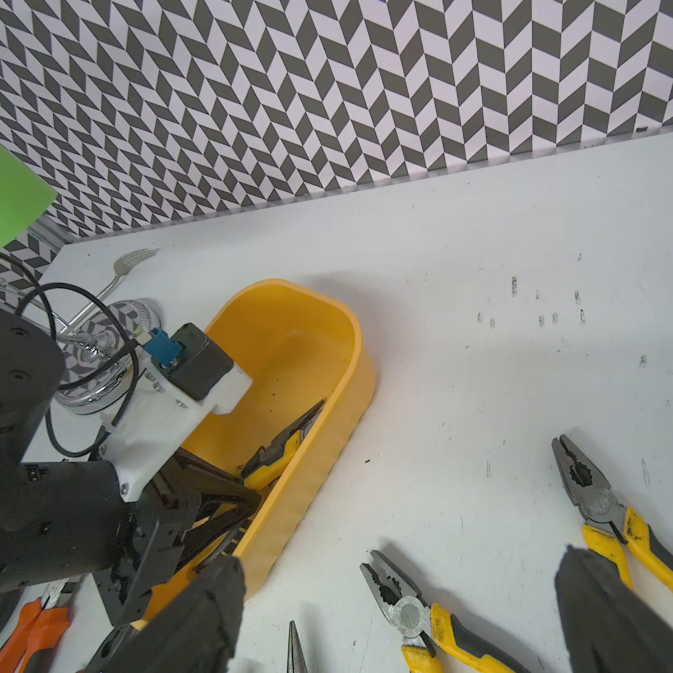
How far ahead of the fingertips is the yellow-handled pliers at pixel x=614, y=526, measured along the gripper's pointing direction? Give it in mm. Just the number.
97

With respect to the gripper, is the yellow-handled pliers at pixel x=614, y=526 located on the left or on the right?
right

